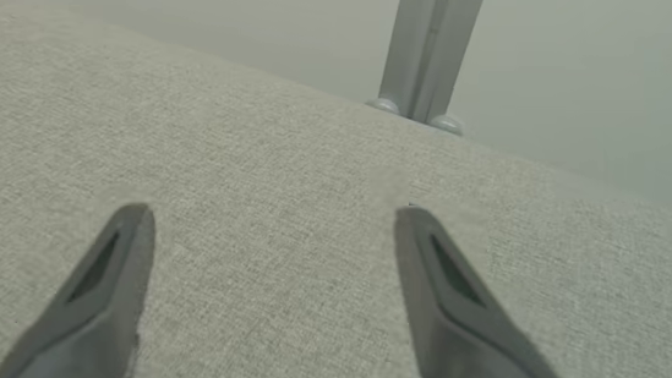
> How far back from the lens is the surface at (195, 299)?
205mm
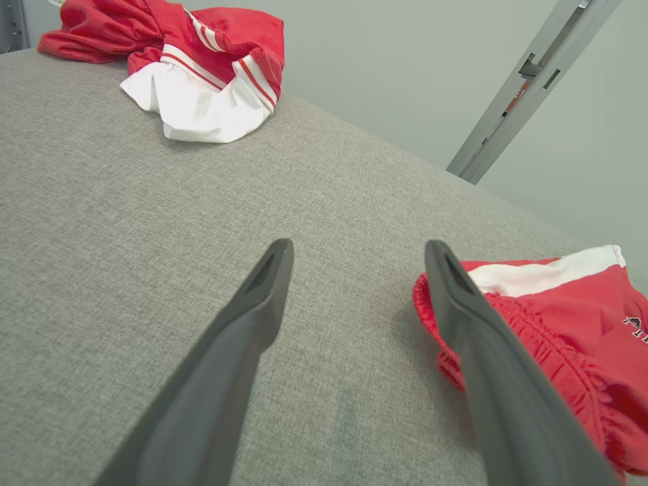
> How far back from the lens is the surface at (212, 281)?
177mm
